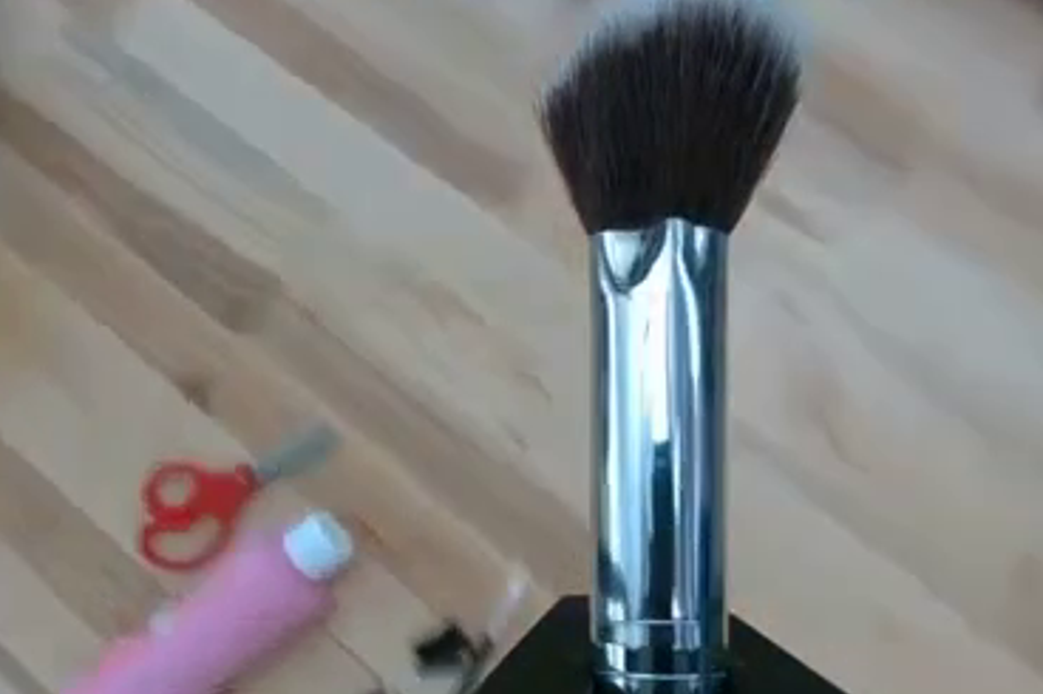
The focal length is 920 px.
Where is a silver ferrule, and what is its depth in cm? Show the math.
Location: (656, 264)
Edge pixels: (593, 475), (724, 475)
Size in pixels = 724 - 593 = 131 px
True size: about 1.2 cm
Depth = focal length * true size / size in pixels = 920 * 1.2 / 131 = 8.4 cm
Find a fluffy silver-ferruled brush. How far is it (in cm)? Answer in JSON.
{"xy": [670, 103], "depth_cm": 8.2}
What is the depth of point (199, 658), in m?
0.44
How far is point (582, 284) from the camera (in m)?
0.46
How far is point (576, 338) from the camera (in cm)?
45.4
